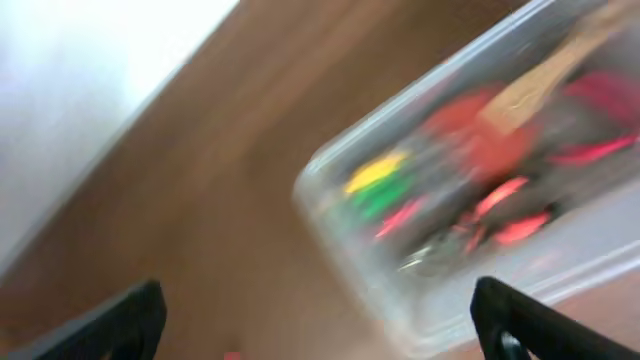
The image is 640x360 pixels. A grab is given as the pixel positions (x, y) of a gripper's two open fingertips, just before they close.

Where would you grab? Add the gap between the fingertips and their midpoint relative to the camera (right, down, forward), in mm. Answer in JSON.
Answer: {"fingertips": [[399, 92], [419, 117]], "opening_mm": 31, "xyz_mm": [85, -73, 310]}

